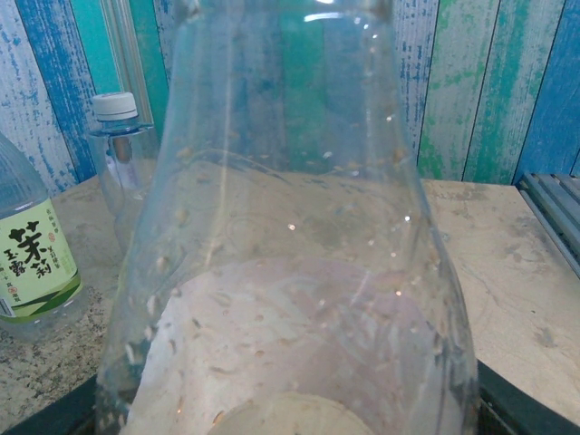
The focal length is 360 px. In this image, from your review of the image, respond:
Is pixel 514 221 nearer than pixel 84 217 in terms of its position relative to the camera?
Yes

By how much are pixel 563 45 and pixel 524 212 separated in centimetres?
24.9

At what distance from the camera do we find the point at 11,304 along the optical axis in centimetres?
26.7

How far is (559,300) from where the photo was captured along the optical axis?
0.326 meters

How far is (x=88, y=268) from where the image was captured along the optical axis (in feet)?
1.272

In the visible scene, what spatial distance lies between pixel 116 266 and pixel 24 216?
0.482 feet

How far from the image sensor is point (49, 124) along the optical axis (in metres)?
0.560

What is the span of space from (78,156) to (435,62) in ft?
2.030

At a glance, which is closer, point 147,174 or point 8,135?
point 147,174

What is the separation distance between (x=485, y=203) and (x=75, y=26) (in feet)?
2.333

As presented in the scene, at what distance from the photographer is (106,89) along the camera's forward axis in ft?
2.168

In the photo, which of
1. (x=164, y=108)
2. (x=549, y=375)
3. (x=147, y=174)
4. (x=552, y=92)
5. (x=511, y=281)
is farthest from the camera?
(x=164, y=108)

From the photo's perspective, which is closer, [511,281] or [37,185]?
[37,185]

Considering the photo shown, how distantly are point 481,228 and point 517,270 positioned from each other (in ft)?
0.282

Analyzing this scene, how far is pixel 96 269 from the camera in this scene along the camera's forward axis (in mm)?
386

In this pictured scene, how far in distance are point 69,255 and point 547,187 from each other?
0.642m

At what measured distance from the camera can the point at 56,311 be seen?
0.962 ft

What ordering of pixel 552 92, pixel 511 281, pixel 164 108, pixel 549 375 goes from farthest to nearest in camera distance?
pixel 164 108 > pixel 552 92 > pixel 511 281 > pixel 549 375

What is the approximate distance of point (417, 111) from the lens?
1.947ft

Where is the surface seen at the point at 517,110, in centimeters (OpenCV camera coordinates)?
(35.6, -17.1, 55.4)

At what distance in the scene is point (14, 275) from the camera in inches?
10.21

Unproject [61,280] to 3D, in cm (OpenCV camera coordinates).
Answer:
(-19.0, 5.2, 28.9)

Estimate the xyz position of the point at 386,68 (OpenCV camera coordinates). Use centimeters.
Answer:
(14.9, -23.5, 55.3)
